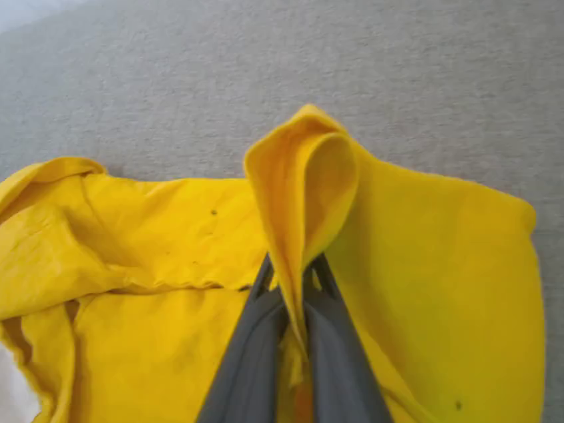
The point at (x=206, y=186) is it farther from camera than the point at (x=490, y=127)?
Yes.

What distance separates the point at (x=48, y=302) from the camera?
Approximately 17.3 centimetres.

Estimate the camera's range to the point at (x=449, y=241).
Approximately 12.7 centimetres.

Report the depth value at the point at (x=116, y=116).
Approximately 24.6 centimetres.

The point at (x=505, y=111): more than 21 centimetres from the lens or not?
No.

